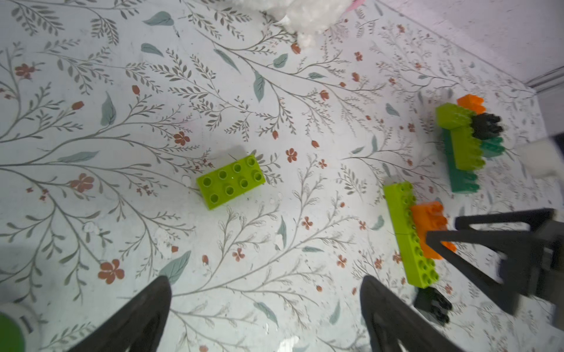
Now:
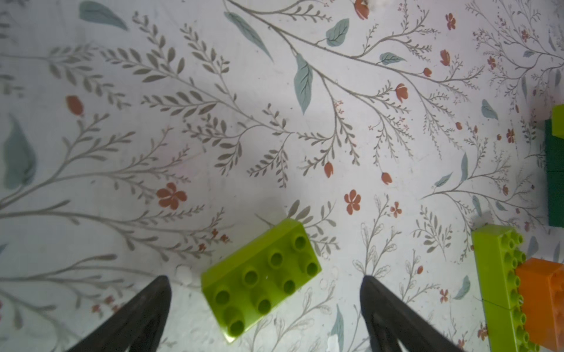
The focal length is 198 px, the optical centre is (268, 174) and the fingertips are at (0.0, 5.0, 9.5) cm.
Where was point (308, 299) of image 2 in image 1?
[261, 208]
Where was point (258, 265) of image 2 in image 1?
[227, 169]
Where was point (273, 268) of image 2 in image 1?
[235, 172]
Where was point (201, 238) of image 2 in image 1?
[196, 162]
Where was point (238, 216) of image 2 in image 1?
[218, 153]
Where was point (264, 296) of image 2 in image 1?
[230, 185]
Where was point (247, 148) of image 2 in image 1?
[225, 118]
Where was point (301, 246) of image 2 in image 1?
[252, 163]
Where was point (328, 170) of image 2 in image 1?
[275, 135]
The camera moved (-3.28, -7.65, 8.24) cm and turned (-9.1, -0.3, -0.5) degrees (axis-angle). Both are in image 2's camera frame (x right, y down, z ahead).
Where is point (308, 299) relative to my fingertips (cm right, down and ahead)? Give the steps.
Same point in image 1: (261, 208)
Lens distortion: small
With the camera's turn undone = (261, 208) rotated by (9.1, 0.3, 0.5) degrees = (262, 176)
Parallax in y = 176 - 299 = -123 px
Pixels from centre = 176 - 174 = 2 px
Depth = (focal length * move down - pixels from centre * move ahead) / parallax = (198 * (-7.65) - 2 * 8.24) / (-123) = (-1514.7 - 16.48) / (-123) = -1531.18 / (-123) = 12.4 cm
Right of the camera ≈ 2.5 cm
Down from the camera ≈ 7.4 cm
Offset = (right, down, depth) - fingertips = (2.5, 7.4, 12.4) - (0.0, 5.0, 9.5) = (2.5, 2.4, 2.9) cm
Between the fingers? no
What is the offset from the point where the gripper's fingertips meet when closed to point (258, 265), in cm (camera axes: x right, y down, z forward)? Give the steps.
Same point in image 1: (227, 169)
Lens distortion: small
With the camera's turn undone = (227, 169) rotated by (9.1, 0.3, 0.5) degrees = (228, 137)
Parallax in y = 137 - 265 = -128 px
Pixels from centre = 137 - 174 = -37 px
Depth = (focal length * move down - pixels from centre * move ahead) / parallax = (198 * (-7.65) - (-37) * 8.24) / (-128) = (-1514.7 - (-304.88)) / (-128) = -1209.82 / (-128) = 9.5 cm
Right of the camera ≈ -0.5 cm
Down from the camera ≈ 4.2 cm
Offset = (right, down, depth) - fingertips = (-0.5, 4.2, 9.5) - (0.0, 5.0, 9.5) = (-0.5, -0.8, 0.0) cm
Between the fingers? yes
